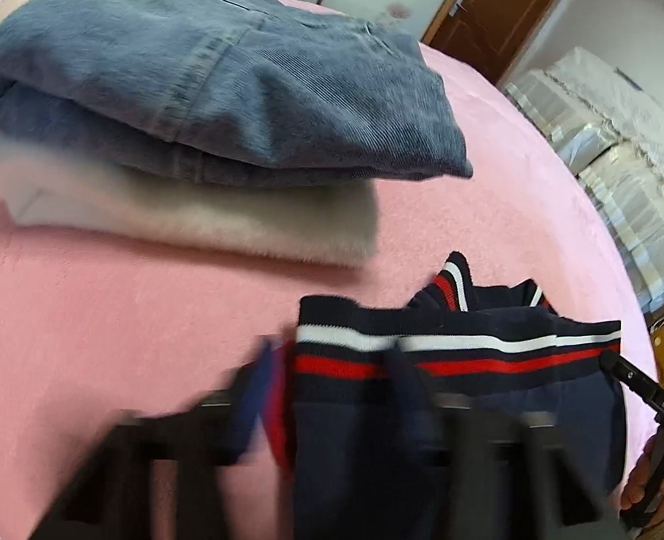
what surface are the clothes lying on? They're on a soft pink fabric surface.
Figure out whether the surface at (532, 106) or the pale folded garment @ (194, 216) is nearer the camera. the pale folded garment @ (194, 216)
Measure how much further back the surface at (197, 209) is relative to the surface at (114, 70). No need to be exact. approximately 0.06 m
So how much further back is the surface at (297, 191) than the surface at (261, 390), then? No need to be exact. approximately 0.04 m
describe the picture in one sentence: A gripper is over a navy garment with red and white stripes, next to a stack of folded denim and fluffy white fabric on a pink surface.
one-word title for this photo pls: Laundry
Tell me how far it is between the pale folded garment @ (194, 216) and the surface at (230, 302). No need to be exact. approximately 0.04 m
